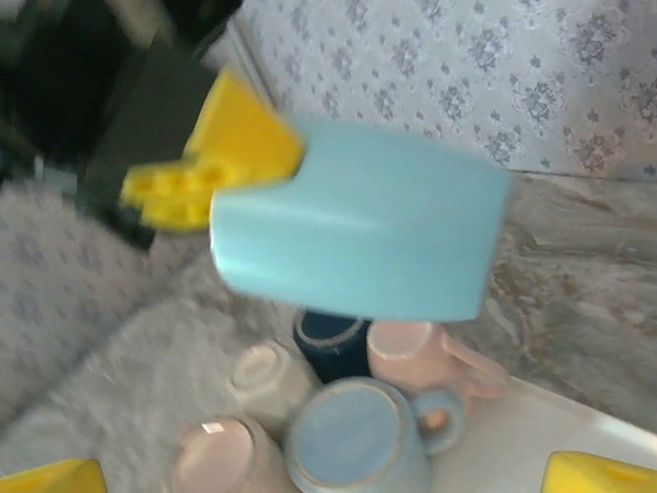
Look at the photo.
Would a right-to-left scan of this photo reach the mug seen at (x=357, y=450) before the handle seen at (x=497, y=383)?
No
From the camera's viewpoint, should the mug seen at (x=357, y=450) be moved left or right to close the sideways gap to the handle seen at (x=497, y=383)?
Right
